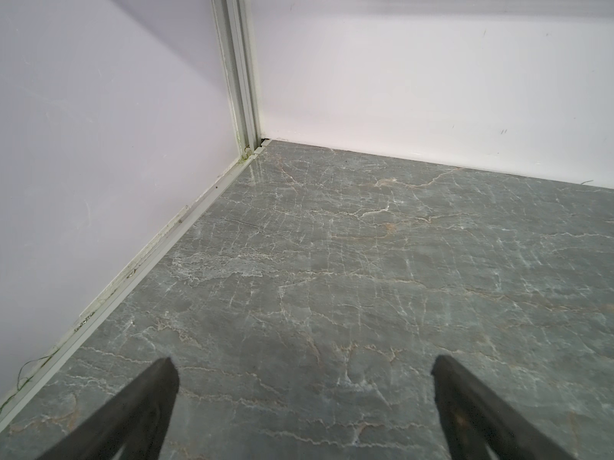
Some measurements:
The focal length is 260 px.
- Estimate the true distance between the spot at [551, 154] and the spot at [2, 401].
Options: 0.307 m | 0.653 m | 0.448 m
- 0.653 m
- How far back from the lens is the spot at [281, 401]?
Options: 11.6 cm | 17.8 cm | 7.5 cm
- 17.8 cm
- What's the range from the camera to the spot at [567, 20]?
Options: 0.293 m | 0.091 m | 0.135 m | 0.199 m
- 0.293 m
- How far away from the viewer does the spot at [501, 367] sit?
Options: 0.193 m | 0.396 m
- 0.193 m
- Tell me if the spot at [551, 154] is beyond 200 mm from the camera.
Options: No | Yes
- Yes
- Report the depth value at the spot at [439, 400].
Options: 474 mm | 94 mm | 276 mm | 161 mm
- 94 mm
